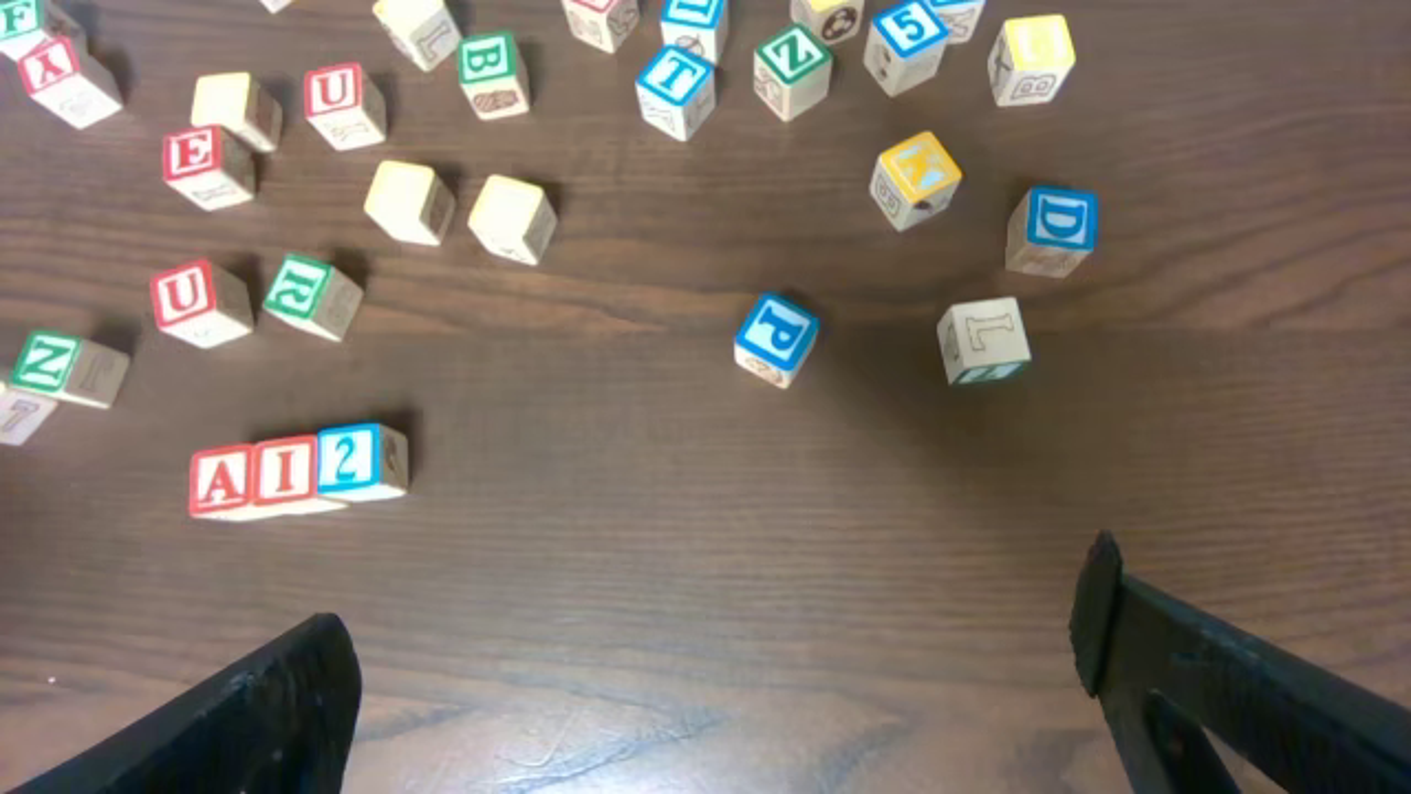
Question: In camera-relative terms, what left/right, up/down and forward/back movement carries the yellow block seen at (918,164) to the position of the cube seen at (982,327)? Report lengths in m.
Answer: 0.021m to the right, 0.080m down, 0.023m back

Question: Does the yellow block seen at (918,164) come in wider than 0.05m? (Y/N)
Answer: N

